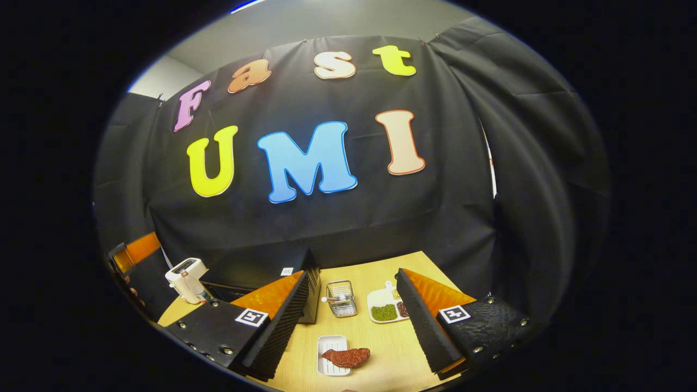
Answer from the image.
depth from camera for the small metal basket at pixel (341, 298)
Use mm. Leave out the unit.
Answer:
432
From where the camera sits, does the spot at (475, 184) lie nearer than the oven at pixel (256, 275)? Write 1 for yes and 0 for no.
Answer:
0
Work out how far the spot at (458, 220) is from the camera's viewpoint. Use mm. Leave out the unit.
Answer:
635
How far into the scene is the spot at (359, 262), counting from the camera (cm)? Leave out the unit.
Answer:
67.9
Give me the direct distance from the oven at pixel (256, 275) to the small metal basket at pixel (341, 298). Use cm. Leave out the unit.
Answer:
25.7
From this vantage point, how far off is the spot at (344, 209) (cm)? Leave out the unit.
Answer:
64.0
